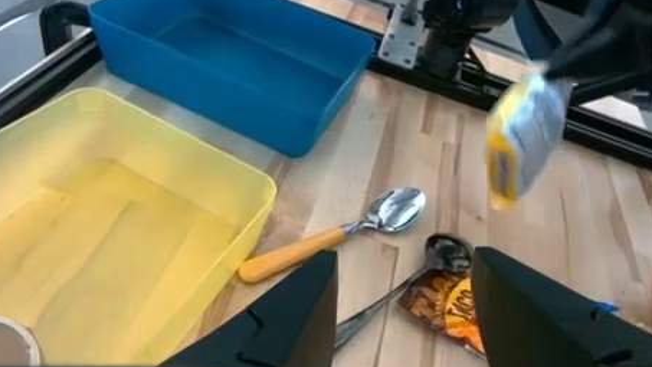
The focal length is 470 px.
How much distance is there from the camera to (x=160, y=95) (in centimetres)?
49.8

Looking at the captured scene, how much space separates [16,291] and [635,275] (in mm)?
559

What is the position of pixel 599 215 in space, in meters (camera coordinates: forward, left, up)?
(0.526, -0.324, -0.038)

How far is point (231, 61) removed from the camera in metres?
0.574

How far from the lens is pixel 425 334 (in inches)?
14.72

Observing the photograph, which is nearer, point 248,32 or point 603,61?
point 603,61

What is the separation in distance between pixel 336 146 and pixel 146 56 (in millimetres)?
207

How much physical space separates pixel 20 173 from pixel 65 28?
0.212m

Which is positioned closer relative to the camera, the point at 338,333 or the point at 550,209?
the point at 338,333

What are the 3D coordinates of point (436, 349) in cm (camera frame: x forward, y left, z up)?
(36.7, -8.9, -13.3)

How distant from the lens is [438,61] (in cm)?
60.8

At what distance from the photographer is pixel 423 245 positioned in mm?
439

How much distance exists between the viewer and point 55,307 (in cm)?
33.2

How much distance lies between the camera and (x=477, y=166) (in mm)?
539

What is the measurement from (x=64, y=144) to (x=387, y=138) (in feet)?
1.055

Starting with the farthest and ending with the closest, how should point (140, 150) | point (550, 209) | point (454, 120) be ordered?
point (454, 120) → point (550, 209) → point (140, 150)

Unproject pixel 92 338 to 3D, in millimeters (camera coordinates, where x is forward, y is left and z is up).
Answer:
(322, 155, -104)

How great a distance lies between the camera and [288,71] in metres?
0.585

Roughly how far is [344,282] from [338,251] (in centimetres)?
3.2

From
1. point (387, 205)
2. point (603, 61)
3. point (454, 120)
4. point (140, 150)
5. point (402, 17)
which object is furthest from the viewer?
point (402, 17)

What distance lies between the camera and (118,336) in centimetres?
32.7

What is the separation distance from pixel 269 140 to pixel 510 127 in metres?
0.234
